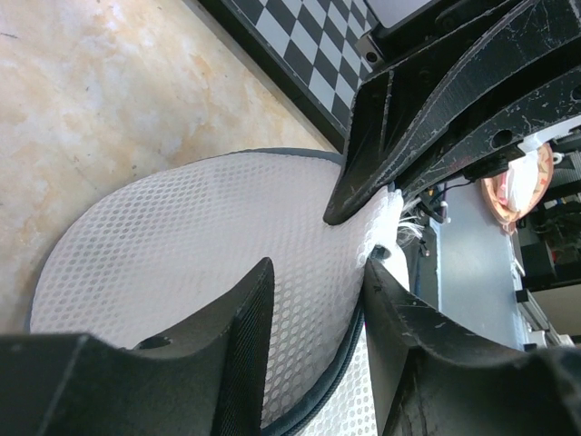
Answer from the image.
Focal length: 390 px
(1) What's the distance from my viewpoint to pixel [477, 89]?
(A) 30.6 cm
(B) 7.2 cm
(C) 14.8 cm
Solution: (C) 14.8 cm
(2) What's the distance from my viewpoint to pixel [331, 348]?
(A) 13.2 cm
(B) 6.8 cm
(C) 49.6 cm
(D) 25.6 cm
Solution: (A) 13.2 cm
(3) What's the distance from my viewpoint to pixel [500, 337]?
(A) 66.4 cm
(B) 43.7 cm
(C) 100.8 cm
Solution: (A) 66.4 cm
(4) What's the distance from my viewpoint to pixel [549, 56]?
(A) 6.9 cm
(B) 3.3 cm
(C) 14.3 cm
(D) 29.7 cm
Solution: (C) 14.3 cm
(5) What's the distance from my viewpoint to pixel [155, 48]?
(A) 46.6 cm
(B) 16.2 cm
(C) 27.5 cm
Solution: (C) 27.5 cm
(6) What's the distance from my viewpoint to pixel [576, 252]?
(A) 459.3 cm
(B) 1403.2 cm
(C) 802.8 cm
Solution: (A) 459.3 cm
